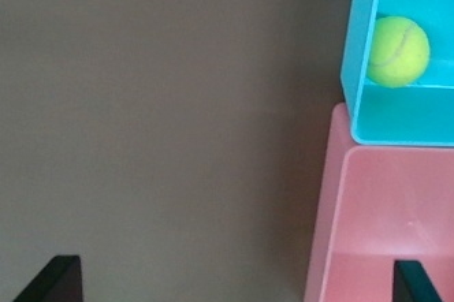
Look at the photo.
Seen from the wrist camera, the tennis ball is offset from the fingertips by 122 millimeters right.
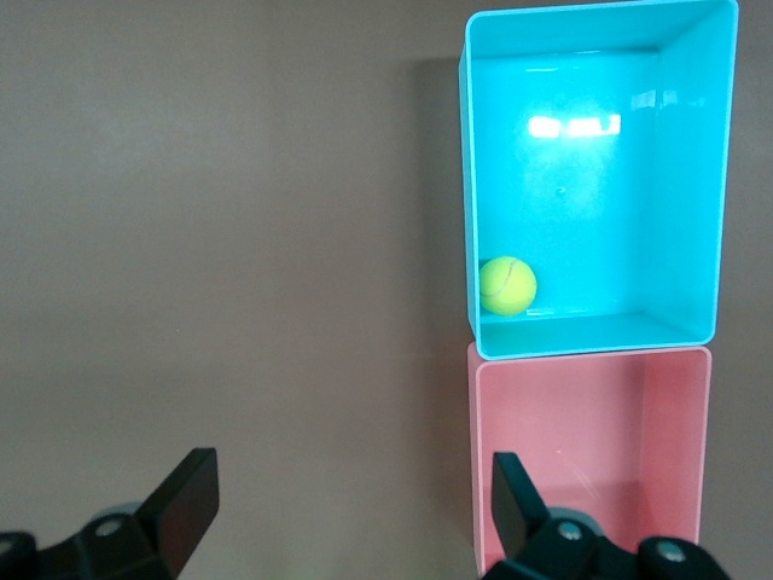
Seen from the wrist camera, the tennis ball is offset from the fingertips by 141 millimeters right.
